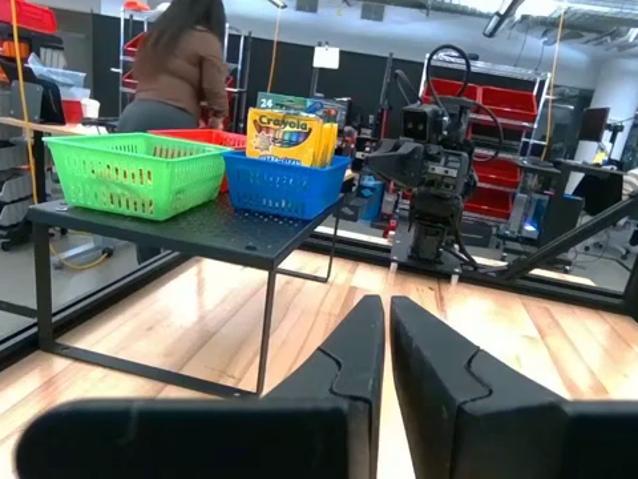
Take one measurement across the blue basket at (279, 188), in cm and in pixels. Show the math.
True span ≈ 5.4 cm
Edges: (284, 216), (287, 164)
Span in the image = √((287 - 284)² + (216 - 164)²) = 52 px
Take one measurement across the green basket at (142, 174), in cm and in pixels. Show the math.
True span ≈ 14.7 cm
Edges: (54, 160), (218, 188)
Span in the image = √((218 - 54)² + (188 - 160)²) = 166 px
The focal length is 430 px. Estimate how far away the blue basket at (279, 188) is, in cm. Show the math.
Distance from the camera = focal length · true span / span in the image = 430 · 5.4 / 52 = 44.7 cm
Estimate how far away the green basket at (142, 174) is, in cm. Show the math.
Distance from the camera = focal length · true span / span in the image = 430 · 14.7 / 166 = 38.1 cm
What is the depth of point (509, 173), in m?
3.995
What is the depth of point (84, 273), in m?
2.312
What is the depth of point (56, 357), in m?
0.390
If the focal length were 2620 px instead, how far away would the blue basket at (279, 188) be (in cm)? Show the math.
Distance from the camera = focal length · true span / span in the image = 2620 · 5.4 / 52 = 272.1 cm
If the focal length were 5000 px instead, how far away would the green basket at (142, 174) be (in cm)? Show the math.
Distance from the camera = focal length · true span / span in the image = 5000 · 14.7 / 166 = 442.8 cm
